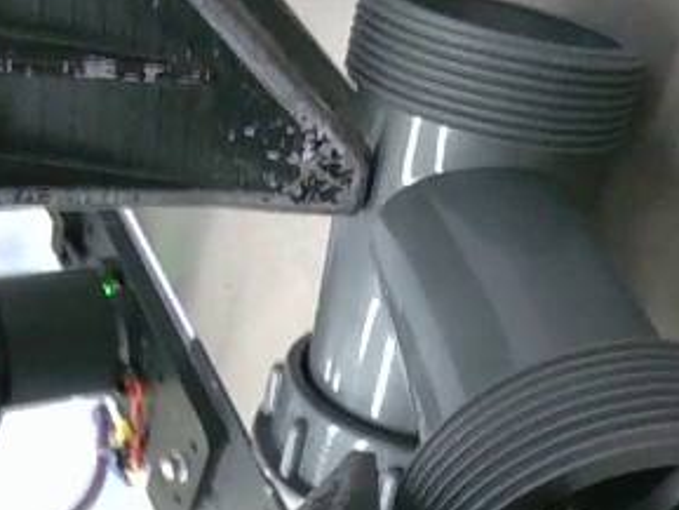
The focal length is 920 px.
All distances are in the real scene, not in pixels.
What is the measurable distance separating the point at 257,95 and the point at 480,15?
51 millimetres

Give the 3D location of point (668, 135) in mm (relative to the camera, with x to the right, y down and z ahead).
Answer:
(68, -25, 186)

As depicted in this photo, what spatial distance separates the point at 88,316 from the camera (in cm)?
43.6

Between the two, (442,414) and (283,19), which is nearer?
(442,414)

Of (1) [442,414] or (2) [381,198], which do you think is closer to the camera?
(1) [442,414]

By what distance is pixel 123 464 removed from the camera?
0.50m

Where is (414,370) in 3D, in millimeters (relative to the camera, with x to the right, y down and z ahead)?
(13, 19, 153)

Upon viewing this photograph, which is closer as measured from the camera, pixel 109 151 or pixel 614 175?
pixel 109 151

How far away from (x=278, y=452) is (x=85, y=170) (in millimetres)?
75

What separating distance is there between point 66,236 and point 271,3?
1.168 feet

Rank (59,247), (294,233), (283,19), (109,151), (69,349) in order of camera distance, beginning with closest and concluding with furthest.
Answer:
1. (109,151)
2. (283,19)
3. (294,233)
4. (69,349)
5. (59,247)

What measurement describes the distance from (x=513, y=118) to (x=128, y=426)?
361mm

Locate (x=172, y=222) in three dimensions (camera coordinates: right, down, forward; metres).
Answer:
(-0.072, -0.014, 0.421)

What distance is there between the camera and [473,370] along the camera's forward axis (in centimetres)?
13.9

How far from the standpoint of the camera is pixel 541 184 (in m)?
0.17

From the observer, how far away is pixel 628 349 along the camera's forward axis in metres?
0.12

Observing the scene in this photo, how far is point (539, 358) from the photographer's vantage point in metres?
0.13

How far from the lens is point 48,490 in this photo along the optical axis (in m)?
0.67

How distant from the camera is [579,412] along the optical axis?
117 millimetres

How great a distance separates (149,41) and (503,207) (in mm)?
65

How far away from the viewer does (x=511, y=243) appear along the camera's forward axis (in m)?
0.15

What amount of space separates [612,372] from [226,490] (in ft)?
0.99

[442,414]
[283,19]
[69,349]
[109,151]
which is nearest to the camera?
[442,414]
